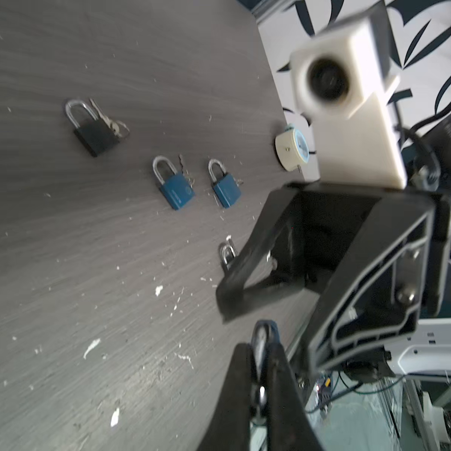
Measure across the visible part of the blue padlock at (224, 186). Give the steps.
Actual size ≈ 7.4 cm
Edge pixels: (210, 160), (234, 203)
Size in the image = √((234 − 210)² + (203 − 160)²) = 49 px
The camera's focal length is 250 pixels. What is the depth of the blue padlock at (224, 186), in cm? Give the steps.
Depth = focal length × actual size ÷ size in the image = 250 × 7.4 ÷ 49 = 37.8 cm
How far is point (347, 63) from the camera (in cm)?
10.4
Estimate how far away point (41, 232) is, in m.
0.21
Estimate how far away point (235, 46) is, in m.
0.56
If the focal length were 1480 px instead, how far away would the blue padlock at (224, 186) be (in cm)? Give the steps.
Depth = focal length × actual size ÷ size in the image = 1480 × 7.4 ÷ 49 = 223.5 cm
